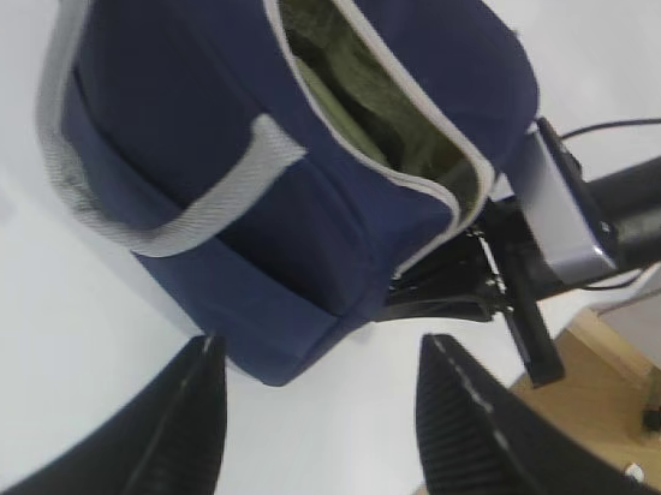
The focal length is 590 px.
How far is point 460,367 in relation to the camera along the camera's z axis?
0.334ft

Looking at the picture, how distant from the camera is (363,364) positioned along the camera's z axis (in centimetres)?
40.8

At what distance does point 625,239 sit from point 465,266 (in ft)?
0.230

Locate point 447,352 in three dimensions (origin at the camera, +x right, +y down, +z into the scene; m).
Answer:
(0.021, 0.019, 0.108)

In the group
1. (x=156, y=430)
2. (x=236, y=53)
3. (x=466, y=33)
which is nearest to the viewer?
(x=156, y=430)

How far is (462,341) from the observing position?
0.440 metres

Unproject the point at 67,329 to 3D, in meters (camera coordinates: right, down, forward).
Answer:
(-0.157, 0.049, 0.353)

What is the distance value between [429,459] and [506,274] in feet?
0.614

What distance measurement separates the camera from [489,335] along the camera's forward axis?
0.450m

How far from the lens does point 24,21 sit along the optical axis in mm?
417

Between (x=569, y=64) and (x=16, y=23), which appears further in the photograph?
(x=569, y=64)

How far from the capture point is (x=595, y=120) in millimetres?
581

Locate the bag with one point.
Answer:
[287,191]

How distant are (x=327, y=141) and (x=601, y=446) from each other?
1447mm

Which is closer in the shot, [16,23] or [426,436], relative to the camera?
[426,436]

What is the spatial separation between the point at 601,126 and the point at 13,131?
0.509 metres

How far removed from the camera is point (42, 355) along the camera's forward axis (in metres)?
0.343

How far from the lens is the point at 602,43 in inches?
24.94
